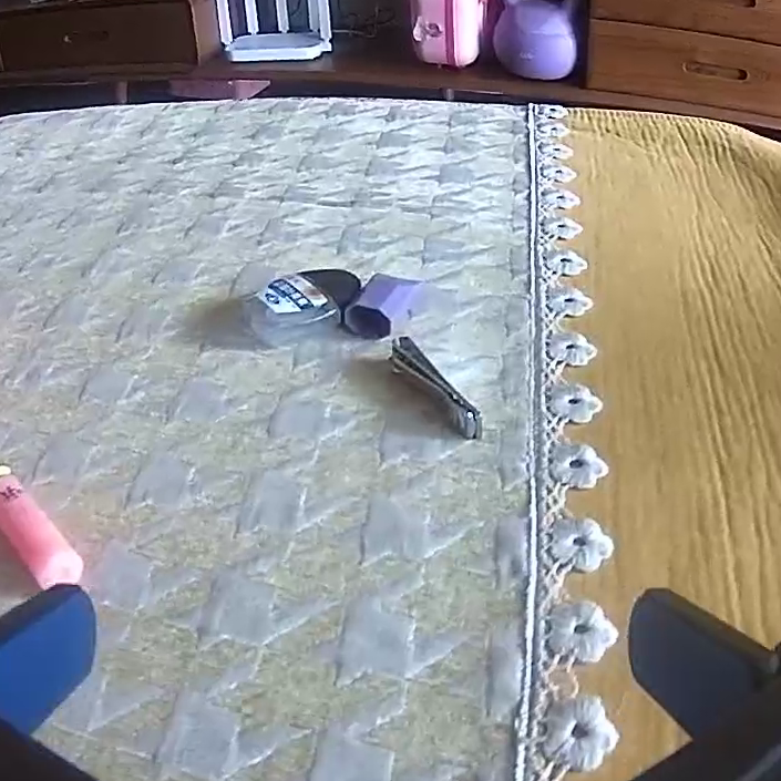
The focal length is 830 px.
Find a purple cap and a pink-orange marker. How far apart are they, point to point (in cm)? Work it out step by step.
Purple cap: at (386, 302), depth ~ 34.6 cm
Pink-orange marker: at (41, 547), depth ~ 25.3 cm
Offset in the image plane ~ 14.5 cm
Depth offset = 34.6 - 25.3 = 9.3 cm
Distance = sqrt(offset in the image plane**2 + depth offset**2) = sqrt(14.5**2 + 9.3**2) = 17.2 cm
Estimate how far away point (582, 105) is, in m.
1.509
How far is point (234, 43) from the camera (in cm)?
174.9
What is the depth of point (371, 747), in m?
0.210
